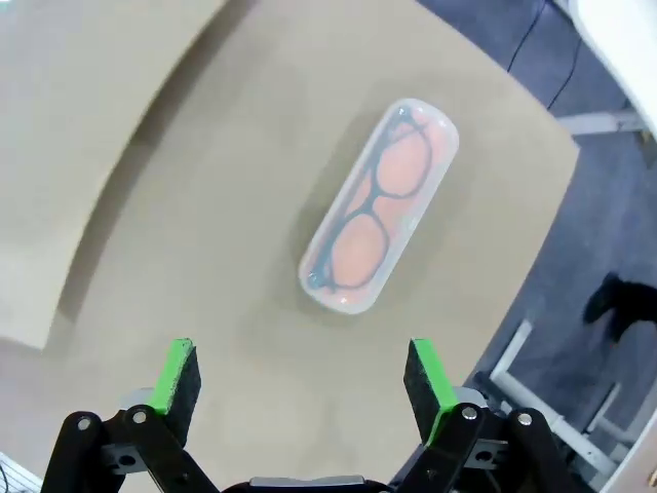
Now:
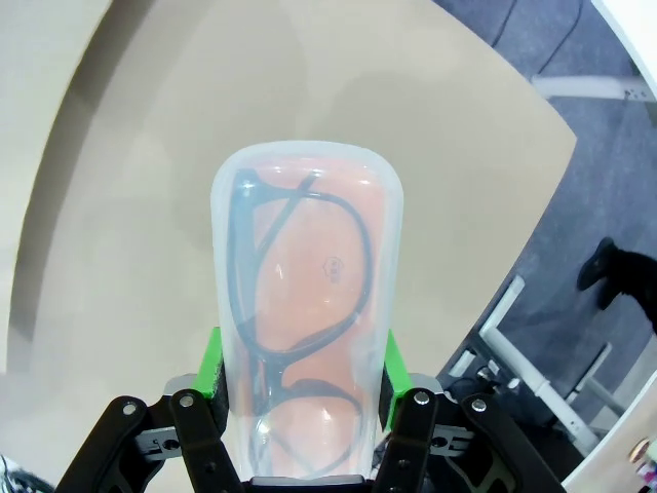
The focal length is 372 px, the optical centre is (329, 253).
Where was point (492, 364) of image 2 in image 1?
[504, 405]
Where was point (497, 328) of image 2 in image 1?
[507, 371]
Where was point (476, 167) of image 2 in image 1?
[501, 170]
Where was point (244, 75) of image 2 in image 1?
[317, 85]
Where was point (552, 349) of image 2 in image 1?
[562, 391]
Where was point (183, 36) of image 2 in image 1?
[266, 49]
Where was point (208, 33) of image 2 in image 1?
[288, 48]
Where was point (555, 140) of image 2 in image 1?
[562, 149]
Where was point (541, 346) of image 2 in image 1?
[551, 389]
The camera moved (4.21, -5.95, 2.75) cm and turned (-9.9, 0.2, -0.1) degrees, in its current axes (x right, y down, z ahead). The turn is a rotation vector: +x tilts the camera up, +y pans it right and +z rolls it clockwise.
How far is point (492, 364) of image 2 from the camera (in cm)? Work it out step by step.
In image 1: (504, 405)
Lens distortion: too large to triangulate
Estimated depth ≈ 140.6 cm
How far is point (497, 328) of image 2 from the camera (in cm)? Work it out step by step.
In image 1: (507, 371)
Lens distortion: too large to triangulate
Estimated depth ≈ 146.6 cm
